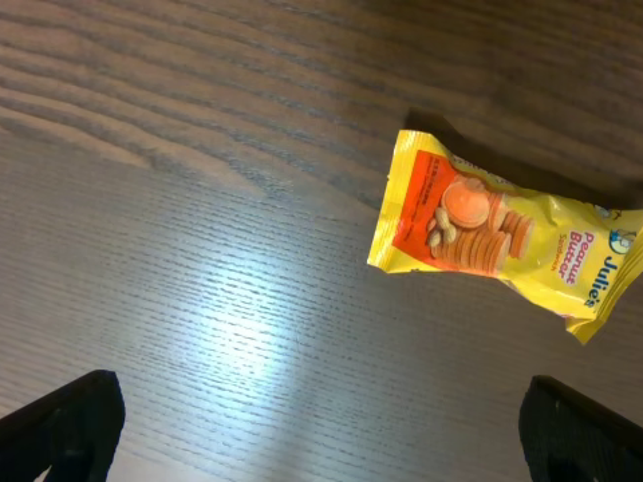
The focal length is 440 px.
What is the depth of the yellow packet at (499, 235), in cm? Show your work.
Real size ~ 11.3 cm
Endpoints: (385, 197), (632, 280)
Size in pixels = sqrt((632 - 385)**2 + (280 - 197)**2) = 261 px
Distance from the camera = focal length * real size / size in pixels = 440 * 11.3 / 261 = 19.0 cm
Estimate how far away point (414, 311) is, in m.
0.228
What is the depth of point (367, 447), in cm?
25.3
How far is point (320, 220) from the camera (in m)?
0.220
